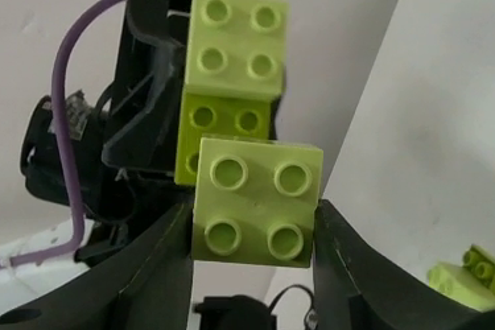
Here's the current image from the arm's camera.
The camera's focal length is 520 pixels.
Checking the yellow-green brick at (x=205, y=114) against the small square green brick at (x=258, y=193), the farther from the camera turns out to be the yellow-green brick.
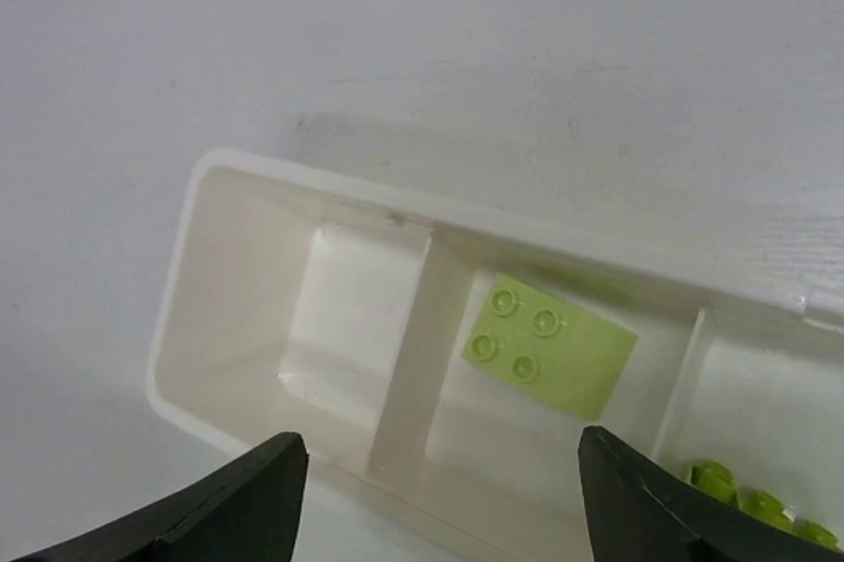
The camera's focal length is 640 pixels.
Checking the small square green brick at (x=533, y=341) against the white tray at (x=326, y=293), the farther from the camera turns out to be the white tray.
